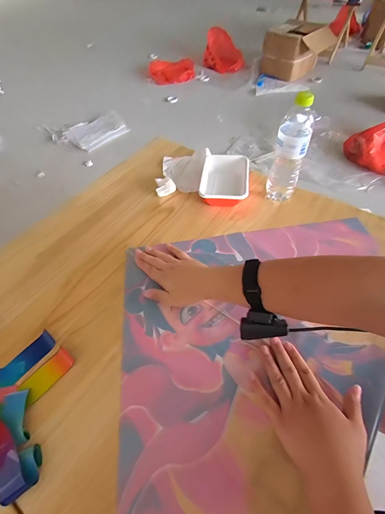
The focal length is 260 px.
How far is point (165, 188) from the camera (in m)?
0.677
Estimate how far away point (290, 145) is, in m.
0.571
